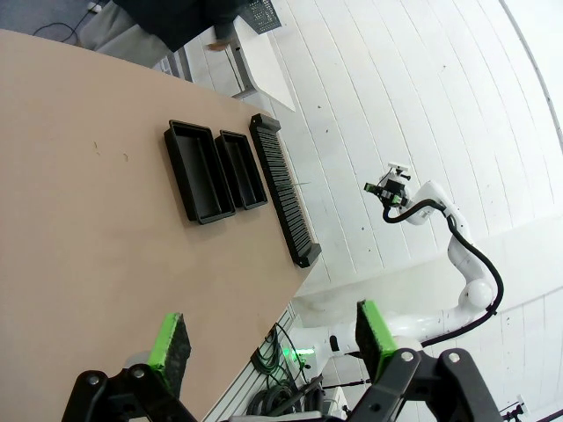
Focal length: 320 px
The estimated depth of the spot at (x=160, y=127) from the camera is 52.5 centimeters.
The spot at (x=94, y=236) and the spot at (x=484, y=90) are 220.1 centimeters apart.
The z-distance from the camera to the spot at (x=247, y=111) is 94.9 centimeters.
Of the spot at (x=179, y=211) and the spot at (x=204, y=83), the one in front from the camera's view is the spot at (x=179, y=211).
